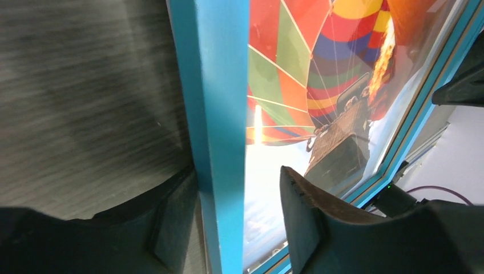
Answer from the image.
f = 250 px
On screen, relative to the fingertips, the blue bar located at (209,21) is higher.
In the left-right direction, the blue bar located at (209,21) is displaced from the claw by 0.008 metres left.
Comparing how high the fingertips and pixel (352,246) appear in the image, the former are higher.
